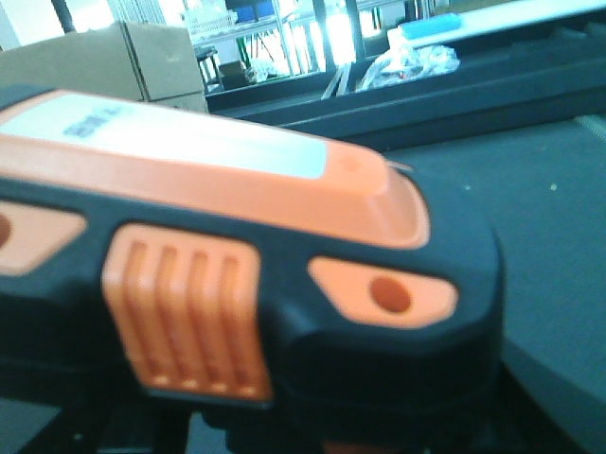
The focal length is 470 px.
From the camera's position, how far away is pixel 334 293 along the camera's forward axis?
0.217ft

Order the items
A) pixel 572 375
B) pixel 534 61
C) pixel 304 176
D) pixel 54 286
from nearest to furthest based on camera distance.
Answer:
1. pixel 54 286
2. pixel 304 176
3. pixel 572 375
4. pixel 534 61

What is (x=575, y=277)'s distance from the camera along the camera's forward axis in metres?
0.41

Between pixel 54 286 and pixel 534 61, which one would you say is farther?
pixel 534 61

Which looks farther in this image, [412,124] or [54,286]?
[412,124]

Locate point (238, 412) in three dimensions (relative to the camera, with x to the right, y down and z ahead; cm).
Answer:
(-1.0, 3.2, 7.4)

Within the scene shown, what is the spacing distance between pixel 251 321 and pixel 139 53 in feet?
2.81

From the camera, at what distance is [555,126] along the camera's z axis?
69.6 cm

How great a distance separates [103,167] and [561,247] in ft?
1.52

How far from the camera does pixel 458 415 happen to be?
0.235ft

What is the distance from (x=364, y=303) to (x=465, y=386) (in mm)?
19

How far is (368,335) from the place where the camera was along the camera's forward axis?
0.203 ft

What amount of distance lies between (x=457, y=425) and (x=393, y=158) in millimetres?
690

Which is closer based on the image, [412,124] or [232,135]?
[232,135]

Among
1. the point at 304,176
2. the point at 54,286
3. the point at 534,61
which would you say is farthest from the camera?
the point at 534,61

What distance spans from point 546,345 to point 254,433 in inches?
13.25

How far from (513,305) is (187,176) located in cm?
38.0

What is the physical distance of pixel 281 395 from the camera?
2.72 inches

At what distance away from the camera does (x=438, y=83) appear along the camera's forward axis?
3.114ft

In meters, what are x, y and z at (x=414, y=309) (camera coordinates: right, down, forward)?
(0.016, 0.014, 0.066)

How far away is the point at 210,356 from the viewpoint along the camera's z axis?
6.9 cm

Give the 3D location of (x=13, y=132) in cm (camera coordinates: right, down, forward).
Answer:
(-4.9, -1.4, 8.1)

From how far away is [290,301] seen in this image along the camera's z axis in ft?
0.21
